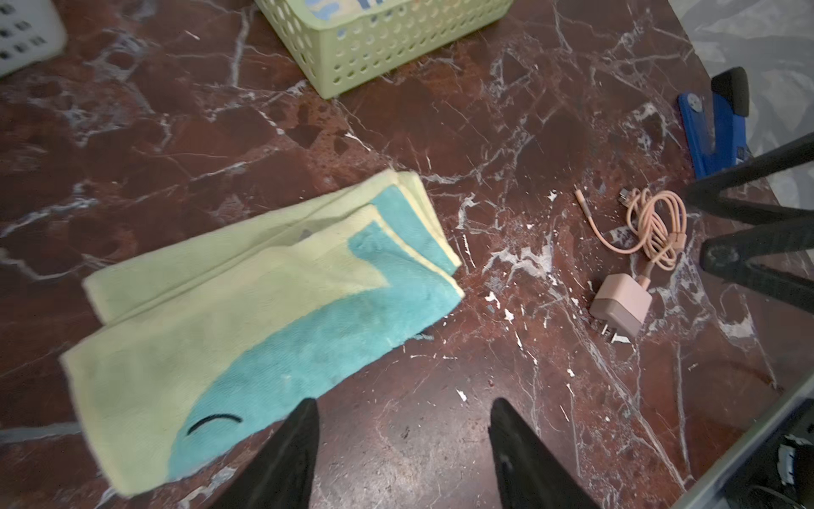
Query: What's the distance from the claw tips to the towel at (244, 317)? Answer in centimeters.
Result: 16.7
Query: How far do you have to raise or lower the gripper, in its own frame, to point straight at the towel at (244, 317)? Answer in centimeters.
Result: down by 4.6
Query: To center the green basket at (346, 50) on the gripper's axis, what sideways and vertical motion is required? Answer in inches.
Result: left by 1.8, up by 4.8
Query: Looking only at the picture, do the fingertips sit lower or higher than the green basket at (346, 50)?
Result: lower
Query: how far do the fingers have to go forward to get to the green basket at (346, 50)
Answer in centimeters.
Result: 21.7
